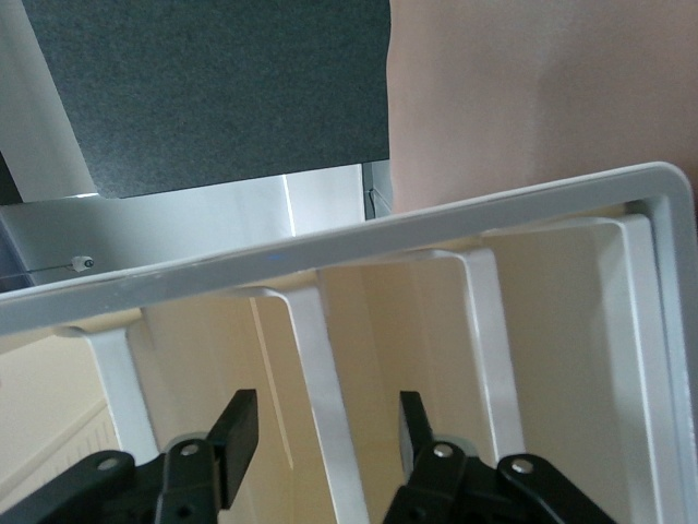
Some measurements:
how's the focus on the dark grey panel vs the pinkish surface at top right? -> Panel texture fairly clear, pinkish area soft
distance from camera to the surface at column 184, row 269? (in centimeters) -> 14.1
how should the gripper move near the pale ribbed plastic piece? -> Slowly, without bumping the ribs or rim
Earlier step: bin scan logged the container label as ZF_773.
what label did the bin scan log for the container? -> ZF_773
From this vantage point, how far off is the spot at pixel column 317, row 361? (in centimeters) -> 15.4
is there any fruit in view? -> No, there's no fruit in view.
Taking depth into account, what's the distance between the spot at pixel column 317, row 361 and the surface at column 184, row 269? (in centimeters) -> 5.7
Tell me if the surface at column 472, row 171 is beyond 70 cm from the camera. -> No.
